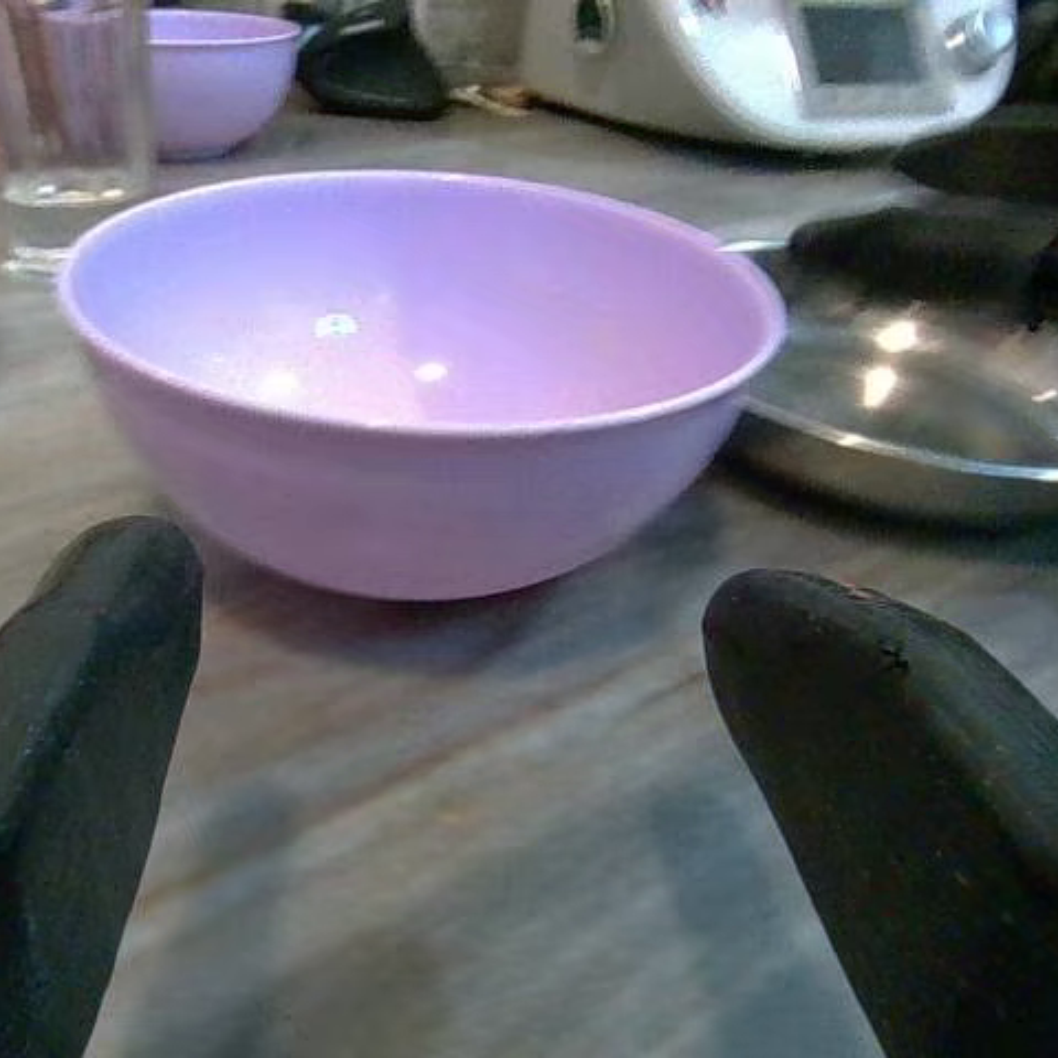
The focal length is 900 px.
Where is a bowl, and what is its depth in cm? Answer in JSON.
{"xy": [400, 384], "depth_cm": 23.9}
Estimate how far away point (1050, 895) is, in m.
0.057
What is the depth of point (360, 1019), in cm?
12.1
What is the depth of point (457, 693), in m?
0.171
